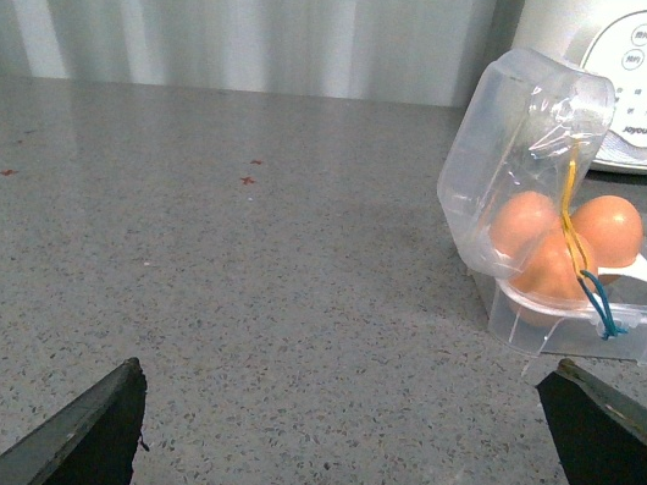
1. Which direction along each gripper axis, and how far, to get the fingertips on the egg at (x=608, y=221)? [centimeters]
right: 16.6 cm, down: 4.1 cm, forward: 17.4 cm
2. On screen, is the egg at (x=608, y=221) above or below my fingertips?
above
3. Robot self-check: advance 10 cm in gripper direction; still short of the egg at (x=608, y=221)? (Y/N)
Y
